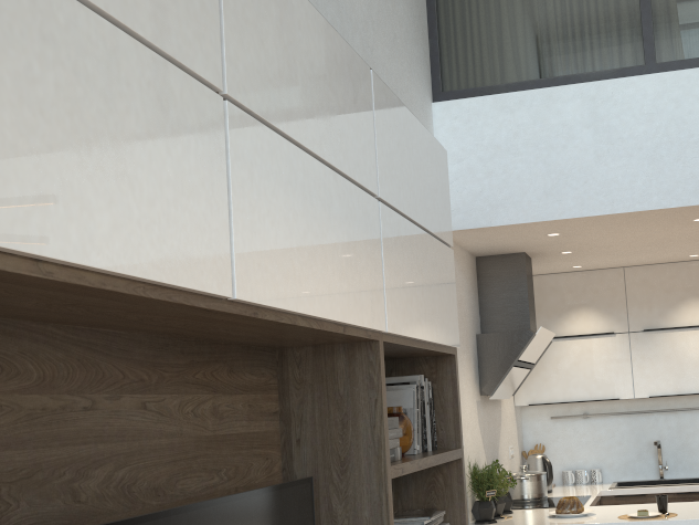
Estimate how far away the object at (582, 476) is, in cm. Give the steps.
Endpoints: (562, 478), (601, 476)
Physical size ≈ 29.1 cm
Apparent size = √((601 − 562)² + (478 − 476)²) = 39 px
Focal length ≈ 980 px
Distance from the camera = focal length × physical size ÷ apparent size = 980 × 29.1 ÷ 39 = 731.2 cm
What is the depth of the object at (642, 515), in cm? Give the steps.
Endpoints: (625, 516), (663, 514)
Physical size ≈ 19.9 cm
Apparent size = √((663 − 625)² + (516 − 514)²) = 38 px
Distance from the camera = focal length × physical size ÷ apparent size = 980 × 19.9 ÷ 38 = 513.2 cm
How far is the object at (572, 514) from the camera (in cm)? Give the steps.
Endpoints: (548, 515), (595, 514)
Physical size ≈ 25.1 cm
Apparent size = √((595 − 548)² + (515 − 514)²) = 47 px
Distance from the camera = focal length × physical size ÷ apparent size = 980 × 25.1 ÷ 47 = 523.4 cm
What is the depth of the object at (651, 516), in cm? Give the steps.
Endpoints: (619, 515), (676, 516)
Physical size ≈ 29.7 cm
Apparent size = √((676 − 619)² + (516 − 515)²) = 57 px
Distance from the camera = focal length × physical size ÷ apparent size = 980 × 29.7 ÷ 57 = 510.6 cm
